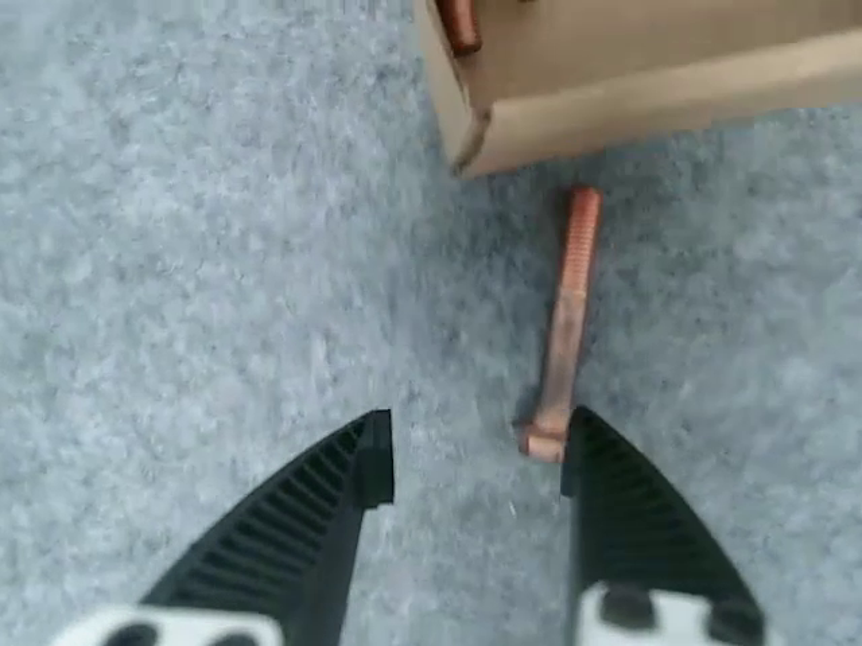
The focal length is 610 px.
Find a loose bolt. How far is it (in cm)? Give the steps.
Location: (569, 315)
Endpoints: (540, 459), (585, 188)
Span in the image = sqrt((585 - 540)^2 + (459 - 188)^2) = 275 px
True span ≈ 7.5 cm
Depth = focal length * true span / span in the image = 610 * 7.5 / 275 = 16.6 cm
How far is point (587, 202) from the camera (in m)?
0.164
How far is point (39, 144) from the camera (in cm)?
16.4
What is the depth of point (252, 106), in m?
0.165
